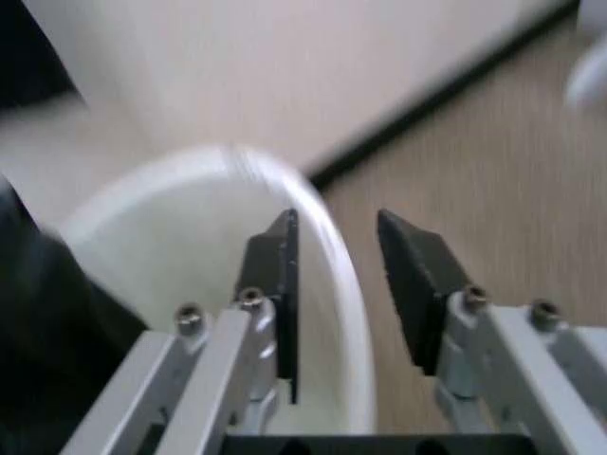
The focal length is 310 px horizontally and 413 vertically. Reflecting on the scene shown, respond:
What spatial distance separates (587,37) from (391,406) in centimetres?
62.4

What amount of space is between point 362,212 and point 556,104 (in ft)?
1.164

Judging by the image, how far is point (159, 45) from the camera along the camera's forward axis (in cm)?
36.1

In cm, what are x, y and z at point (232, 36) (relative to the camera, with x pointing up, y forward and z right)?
(18.3, 38.9, -8.5)

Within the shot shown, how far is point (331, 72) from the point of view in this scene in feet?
1.545

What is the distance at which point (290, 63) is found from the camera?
43.7 centimetres

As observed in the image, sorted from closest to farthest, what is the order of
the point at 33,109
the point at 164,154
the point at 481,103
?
the point at 33,109 → the point at 164,154 → the point at 481,103

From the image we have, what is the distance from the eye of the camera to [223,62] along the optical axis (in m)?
0.399

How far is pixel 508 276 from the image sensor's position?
40.2 centimetres

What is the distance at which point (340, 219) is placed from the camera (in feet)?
1.715

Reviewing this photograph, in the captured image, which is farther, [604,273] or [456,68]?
[456,68]

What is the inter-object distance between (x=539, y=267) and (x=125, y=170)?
1.817 ft

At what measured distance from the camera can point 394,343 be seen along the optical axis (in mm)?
406

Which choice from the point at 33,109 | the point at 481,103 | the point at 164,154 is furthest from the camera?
the point at 481,103

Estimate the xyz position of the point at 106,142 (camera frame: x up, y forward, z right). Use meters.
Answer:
(0.081, 0.386, -0.244)

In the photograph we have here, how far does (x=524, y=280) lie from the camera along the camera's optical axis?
15.50 inches

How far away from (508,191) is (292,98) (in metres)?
0.343

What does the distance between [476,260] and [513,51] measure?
0.384m

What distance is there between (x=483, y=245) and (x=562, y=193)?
0.130 meters

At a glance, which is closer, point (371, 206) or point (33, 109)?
point (33, 109)

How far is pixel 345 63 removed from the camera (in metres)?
0.474

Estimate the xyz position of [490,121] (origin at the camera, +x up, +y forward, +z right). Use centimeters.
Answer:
(14.1, 53.6, 33.5)

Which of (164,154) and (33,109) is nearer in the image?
(33,109)
